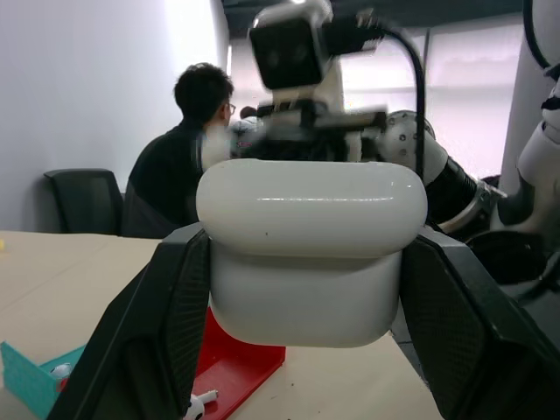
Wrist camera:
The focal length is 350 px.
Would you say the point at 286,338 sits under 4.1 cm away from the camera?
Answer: No
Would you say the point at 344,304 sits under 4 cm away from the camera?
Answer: No
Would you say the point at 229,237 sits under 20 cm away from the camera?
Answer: Yes
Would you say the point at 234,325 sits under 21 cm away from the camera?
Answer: Yes
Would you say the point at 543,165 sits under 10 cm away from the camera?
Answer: No
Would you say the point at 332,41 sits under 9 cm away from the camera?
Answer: No
